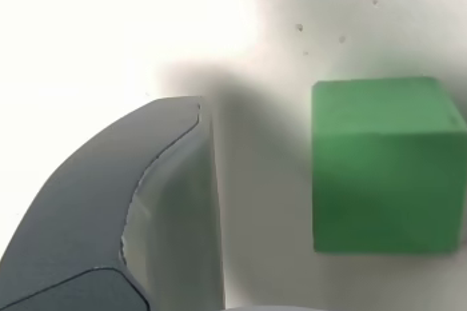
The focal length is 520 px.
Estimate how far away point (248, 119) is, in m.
0.183
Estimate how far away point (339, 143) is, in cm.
13.8
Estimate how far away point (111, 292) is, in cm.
7.1
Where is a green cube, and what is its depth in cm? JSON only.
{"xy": [390, 166], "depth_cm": 13.8}
